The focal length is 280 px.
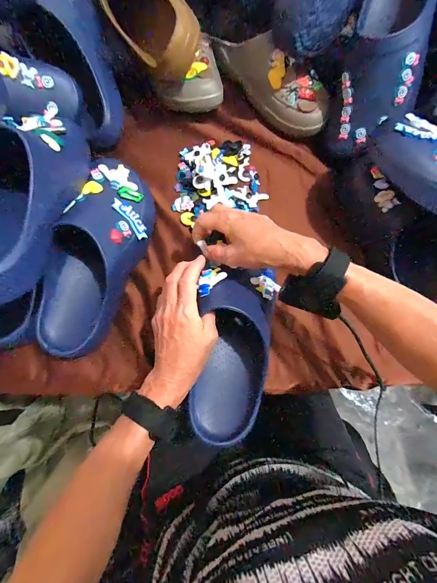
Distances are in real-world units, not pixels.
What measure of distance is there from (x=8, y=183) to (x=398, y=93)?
0.54 meters

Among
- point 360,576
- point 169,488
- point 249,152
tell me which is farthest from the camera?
point 249,152

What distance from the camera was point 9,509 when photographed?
0.71 m

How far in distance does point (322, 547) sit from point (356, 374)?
0.789ft

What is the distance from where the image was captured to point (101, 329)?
410 millimetres

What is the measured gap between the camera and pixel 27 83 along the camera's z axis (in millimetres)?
383

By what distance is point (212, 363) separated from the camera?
38.2 centimetres

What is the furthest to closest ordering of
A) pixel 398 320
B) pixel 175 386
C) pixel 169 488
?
pixel 169 488 → pixel 175 386 → pixel 398 320

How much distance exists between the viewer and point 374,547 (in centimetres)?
19.7

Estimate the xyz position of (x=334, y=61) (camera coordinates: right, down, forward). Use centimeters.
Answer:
(18.6, -36.6, 45.5)

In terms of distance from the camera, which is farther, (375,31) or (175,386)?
(375,31)

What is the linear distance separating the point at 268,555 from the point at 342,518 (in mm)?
67

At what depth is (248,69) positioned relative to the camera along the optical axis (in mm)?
494

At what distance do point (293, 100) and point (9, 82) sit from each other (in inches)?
16.21

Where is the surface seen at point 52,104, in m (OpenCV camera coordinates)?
(-0.231, -0.261, 0.397)

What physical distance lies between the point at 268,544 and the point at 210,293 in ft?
0.78

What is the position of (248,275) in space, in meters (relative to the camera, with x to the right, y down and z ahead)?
(0.039, -0.021, 0.375)

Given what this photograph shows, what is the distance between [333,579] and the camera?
0.623ft

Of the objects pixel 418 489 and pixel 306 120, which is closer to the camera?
pixel 306 120

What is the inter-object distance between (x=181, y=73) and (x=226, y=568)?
56.0cm

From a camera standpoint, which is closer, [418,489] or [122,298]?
[122,298]

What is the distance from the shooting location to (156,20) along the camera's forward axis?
42.7 centimetres

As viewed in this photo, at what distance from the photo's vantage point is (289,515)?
258 millimetres
